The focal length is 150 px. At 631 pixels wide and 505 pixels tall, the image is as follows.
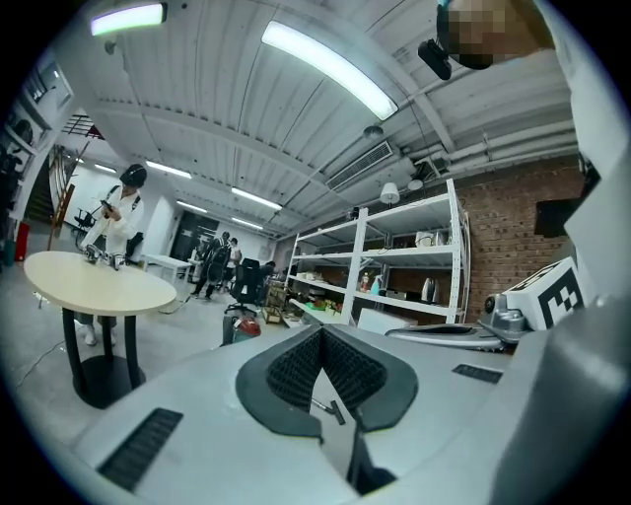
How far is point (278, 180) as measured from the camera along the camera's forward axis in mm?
2959

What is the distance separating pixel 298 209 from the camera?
13.892 ft

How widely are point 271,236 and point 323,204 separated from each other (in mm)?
3272

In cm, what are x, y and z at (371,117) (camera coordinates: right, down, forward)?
(58.0, -151.2, 128.5)

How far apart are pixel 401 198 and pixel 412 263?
3.591ft

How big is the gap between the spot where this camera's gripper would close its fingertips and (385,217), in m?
1.595

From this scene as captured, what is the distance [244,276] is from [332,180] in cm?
230.8

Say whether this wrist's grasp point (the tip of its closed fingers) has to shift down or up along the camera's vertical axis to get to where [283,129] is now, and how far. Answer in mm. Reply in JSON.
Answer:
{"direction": "up", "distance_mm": 1748}

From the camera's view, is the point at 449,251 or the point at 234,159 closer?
the point at 449,251

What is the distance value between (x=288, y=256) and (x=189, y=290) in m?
2.772

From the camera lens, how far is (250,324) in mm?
1431

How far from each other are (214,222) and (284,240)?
9.861ft

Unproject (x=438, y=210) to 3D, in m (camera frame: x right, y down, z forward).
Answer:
(1.050, -0.375, 1.094)

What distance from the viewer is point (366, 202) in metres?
2.520

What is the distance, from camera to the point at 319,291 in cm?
282.3

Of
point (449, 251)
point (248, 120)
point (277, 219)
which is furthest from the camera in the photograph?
point (277, 219)

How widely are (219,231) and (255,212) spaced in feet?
5.334

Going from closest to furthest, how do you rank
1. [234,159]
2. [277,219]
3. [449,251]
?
[449,251] → [234,159] → [277,219]

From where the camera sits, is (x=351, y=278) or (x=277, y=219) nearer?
(x=351, y=278)

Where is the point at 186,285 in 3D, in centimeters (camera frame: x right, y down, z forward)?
(-353.3, 87.2, 318.9)

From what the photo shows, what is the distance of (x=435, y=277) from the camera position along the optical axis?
1.375 m

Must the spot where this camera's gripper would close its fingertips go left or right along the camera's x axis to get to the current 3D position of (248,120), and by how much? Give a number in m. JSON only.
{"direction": "left", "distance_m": 0.976}

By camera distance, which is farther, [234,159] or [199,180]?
[199,180]

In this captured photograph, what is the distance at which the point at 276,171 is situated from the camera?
2649 mm

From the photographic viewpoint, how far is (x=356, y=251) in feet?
5.333

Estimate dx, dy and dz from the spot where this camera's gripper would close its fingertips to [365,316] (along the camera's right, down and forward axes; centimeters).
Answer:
(41.7, 53.1, 118.3)

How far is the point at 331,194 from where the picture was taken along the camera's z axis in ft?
10.227
